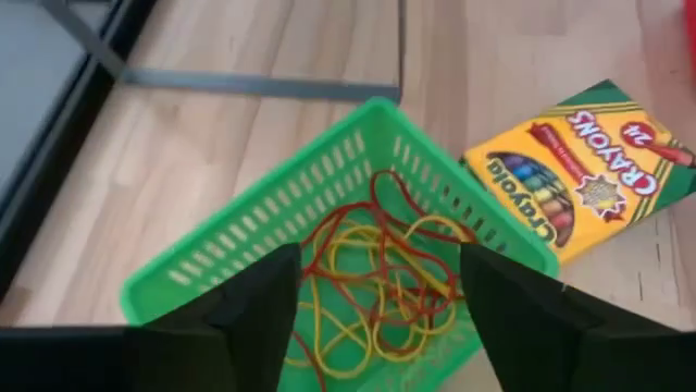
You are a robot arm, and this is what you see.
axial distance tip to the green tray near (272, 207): 6.5 cm
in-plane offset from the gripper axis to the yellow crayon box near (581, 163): right: 10.8 cm; up: 1.1 cm
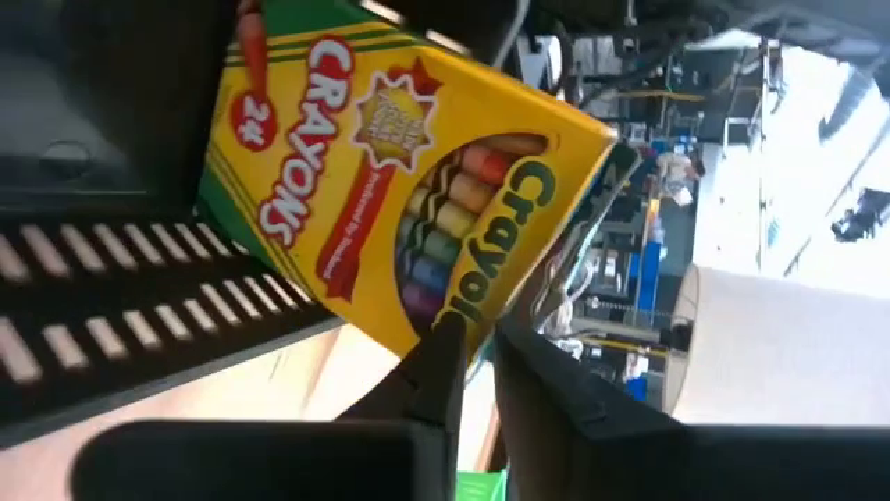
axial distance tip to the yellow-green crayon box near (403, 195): 1.6 cm
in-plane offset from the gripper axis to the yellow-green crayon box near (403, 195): left: 2.0 cm; up: 2.9 cm
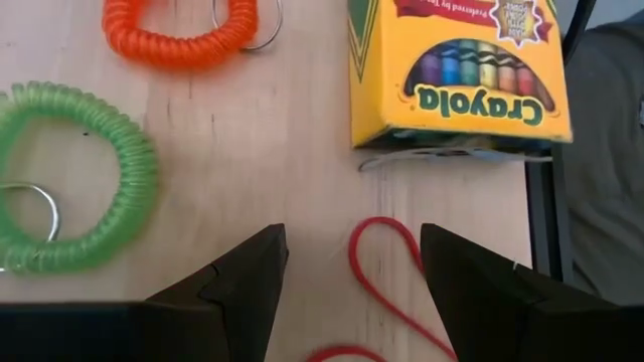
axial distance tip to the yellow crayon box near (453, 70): 1.4 cm
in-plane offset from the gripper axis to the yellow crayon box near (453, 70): right: 3.1 cm; up: 5.4 cm
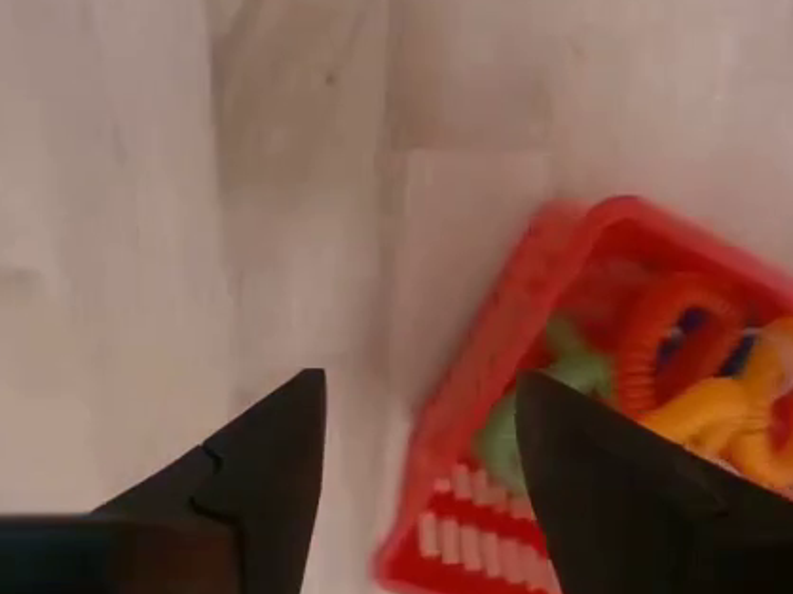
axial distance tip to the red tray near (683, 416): 4.0 cm
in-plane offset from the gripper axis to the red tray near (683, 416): right: 6.8 cm; down: 3.0 cm
